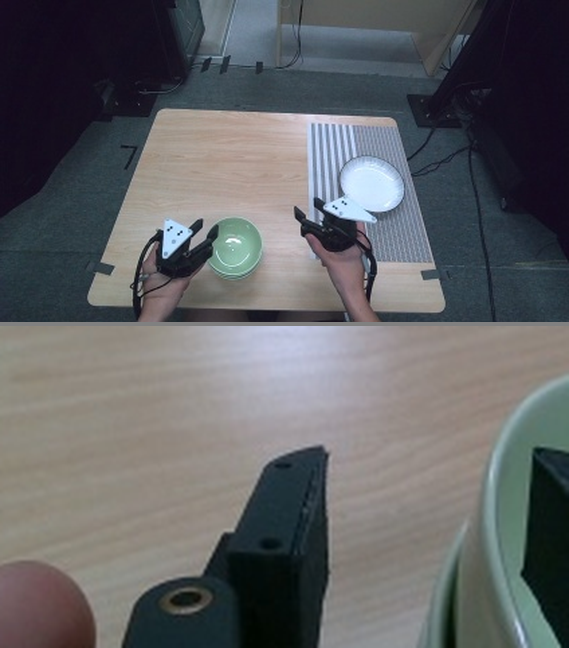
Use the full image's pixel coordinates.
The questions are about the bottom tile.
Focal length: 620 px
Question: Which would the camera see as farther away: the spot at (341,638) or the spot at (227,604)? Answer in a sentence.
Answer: In this photo, of the spot at (341,638) and the spot at (227,604), the more distant one is the spot at (341,638).

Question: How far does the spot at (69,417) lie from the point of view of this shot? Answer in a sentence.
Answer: Looking through the camera, the spot at (69,417) is about 11.3in away.

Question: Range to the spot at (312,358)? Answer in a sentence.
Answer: The estimated depth of the spot at (312,358) from the camera is 12.1in.

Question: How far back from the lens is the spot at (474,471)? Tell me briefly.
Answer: From the lens, the spot at (474,471) is about 10.0in away.

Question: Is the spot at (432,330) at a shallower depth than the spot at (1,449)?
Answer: no

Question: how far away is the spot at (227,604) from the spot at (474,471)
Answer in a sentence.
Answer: The straight-line distance between the spot at (474,471) and the spot at (227,604) is 8.0in.

